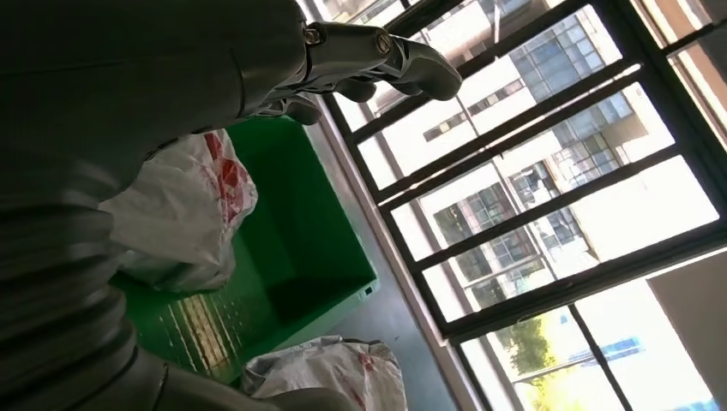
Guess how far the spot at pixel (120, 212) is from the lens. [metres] 0.182 metres or so.
